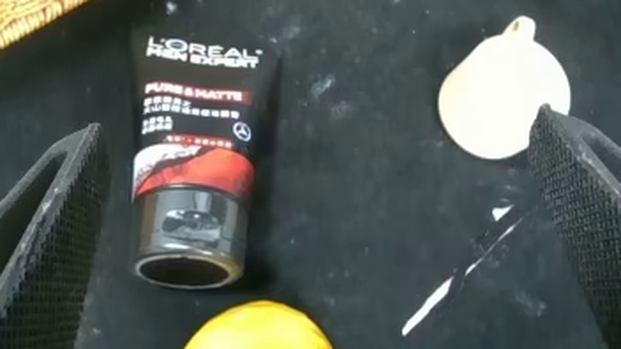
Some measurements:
- Which has the larger depth value, the surface at 618,127 or the surface at 602,184? Tell me briefly.
- The surface at 618,127 is farther.
- Find the depth of the surface at 251,238. I need it in millimetres. Tell me briefly.
- I'd estimate 271 millimetres.
- I'd like the distance from the camera to the surface at 524,83. I need it in millimetres. Tell me briefly.
- The surface at 524,83 sits about 287 millimetres away.
- Compute the depth of the surface at 364,94 in camera coordinates. I need it in millimetres. Tell me briefly.
- 305 millimetres, roughly.
